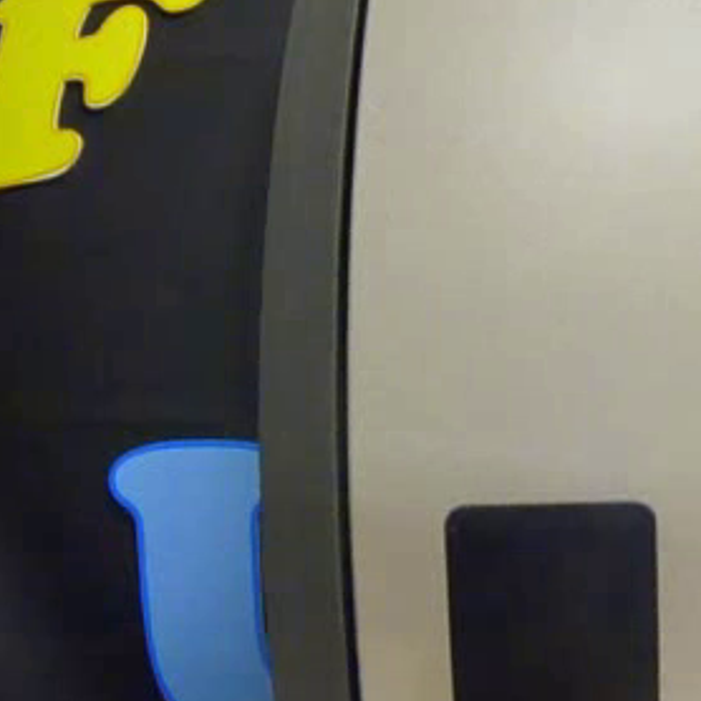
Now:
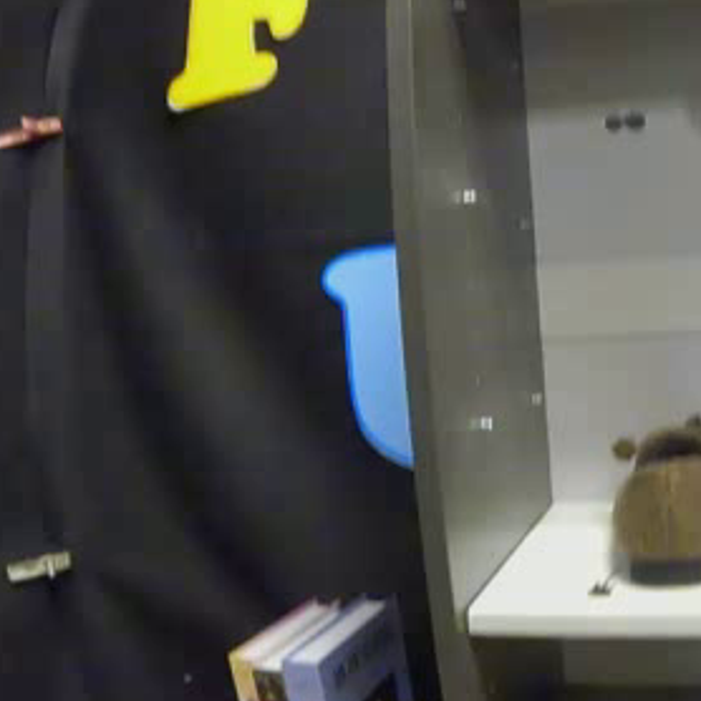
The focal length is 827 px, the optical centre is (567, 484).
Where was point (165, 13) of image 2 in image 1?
out of view
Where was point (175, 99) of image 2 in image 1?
out of view
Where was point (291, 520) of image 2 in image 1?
out of view
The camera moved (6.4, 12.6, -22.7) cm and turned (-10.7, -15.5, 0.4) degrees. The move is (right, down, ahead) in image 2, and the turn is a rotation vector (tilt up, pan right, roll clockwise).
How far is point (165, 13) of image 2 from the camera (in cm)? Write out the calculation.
In image 1: out of view, so can't triangulate
Depth: about 89.3 cm
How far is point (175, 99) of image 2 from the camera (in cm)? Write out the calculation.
In image 1: out of view, so can't triangulate
Depth: about 91.6 cm
